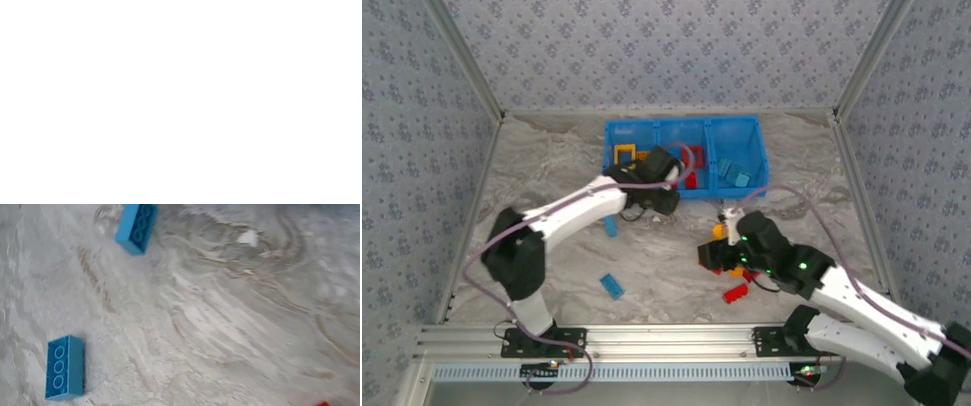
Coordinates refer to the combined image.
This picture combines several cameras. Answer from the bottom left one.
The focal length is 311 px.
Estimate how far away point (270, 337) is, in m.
0.264
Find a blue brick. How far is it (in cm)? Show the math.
Position in the image: (64, 367)
Edge pixels: (65, 335), (65, 399)
Apparent size = 399 - 335 = 64 px
Real size ~ 6.7 cm
Depth = focal length * real size / apparent size = 311 * 6.7 / 64 = 32.6 cm
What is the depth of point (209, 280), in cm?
30.6
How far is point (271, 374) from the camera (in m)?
0.254
